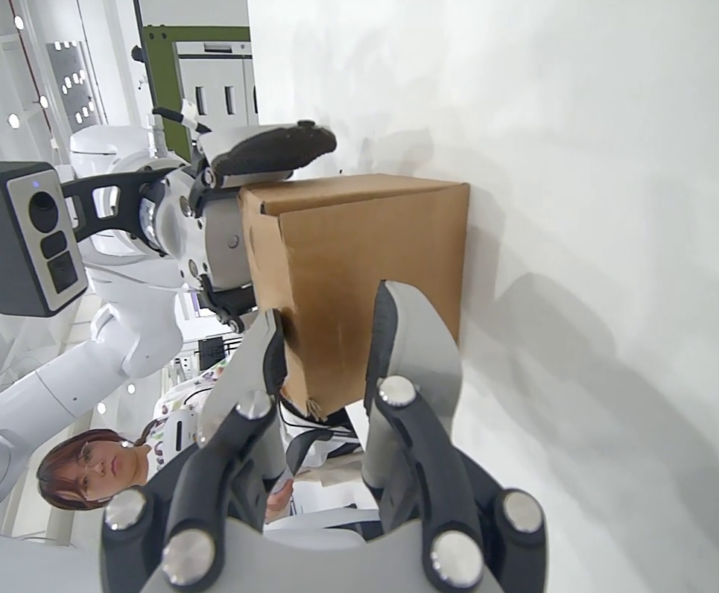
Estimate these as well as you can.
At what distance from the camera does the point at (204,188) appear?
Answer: 16.7 cm.
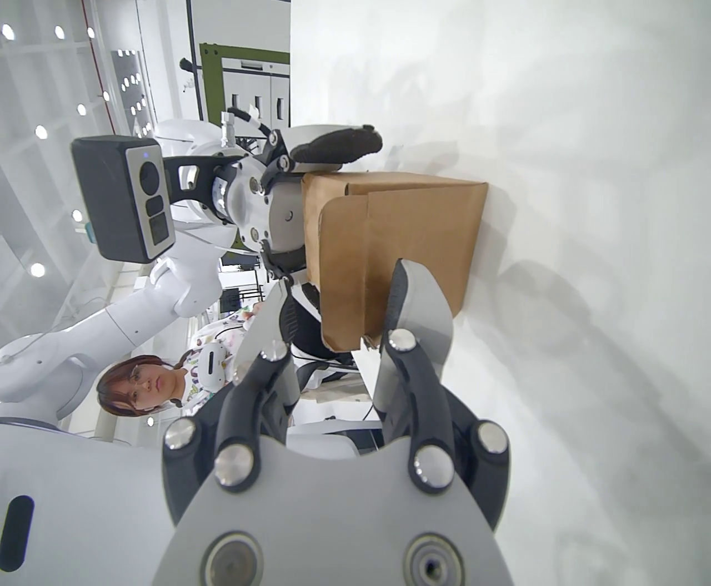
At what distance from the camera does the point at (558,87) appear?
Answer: 9.9 cm.
